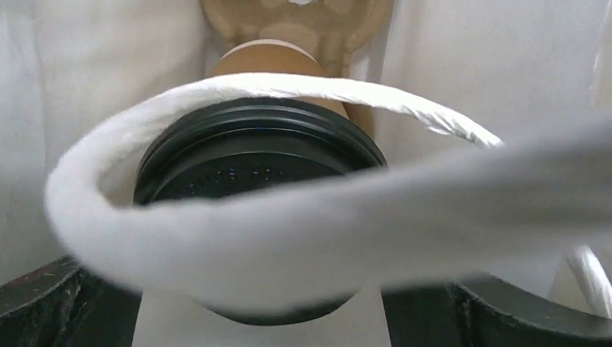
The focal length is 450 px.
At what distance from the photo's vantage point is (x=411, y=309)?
0.368ft

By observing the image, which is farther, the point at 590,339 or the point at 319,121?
the point at 319,121

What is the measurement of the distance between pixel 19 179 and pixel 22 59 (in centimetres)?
6.5

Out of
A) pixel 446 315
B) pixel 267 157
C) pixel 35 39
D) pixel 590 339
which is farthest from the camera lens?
pixel 35 39

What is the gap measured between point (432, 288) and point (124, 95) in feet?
0.63

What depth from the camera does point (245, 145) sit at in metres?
0.13

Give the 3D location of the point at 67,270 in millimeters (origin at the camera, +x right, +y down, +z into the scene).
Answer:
(-50, 20, 91)

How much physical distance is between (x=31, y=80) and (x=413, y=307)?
0.700 ft

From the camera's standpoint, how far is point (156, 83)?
23.4 cm

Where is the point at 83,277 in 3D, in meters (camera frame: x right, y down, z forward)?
(-0.046, 0.022, 0.090)

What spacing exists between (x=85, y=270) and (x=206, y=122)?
2.15 inches

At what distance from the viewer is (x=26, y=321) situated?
0.07 meters

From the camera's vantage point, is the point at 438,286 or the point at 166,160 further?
the point at 166,160

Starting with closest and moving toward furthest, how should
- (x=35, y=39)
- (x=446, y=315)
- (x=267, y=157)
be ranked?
1. (x=446, y=315)
2. (x=267, y=157)
3. (x=35, y=39)

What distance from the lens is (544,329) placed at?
6.2 centimetres

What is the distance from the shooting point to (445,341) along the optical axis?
0.09 metres

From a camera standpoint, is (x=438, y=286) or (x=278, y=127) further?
(x=278, y=127)

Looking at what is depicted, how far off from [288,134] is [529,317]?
0.08 meters

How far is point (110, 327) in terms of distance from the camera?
0.10 metres

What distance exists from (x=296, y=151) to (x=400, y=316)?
0.05 metres

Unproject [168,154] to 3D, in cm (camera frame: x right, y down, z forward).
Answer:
(-4.1, -0.6, 13.1)

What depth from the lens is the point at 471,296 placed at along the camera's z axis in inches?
3.27

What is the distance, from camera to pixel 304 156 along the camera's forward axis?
0.422 feet
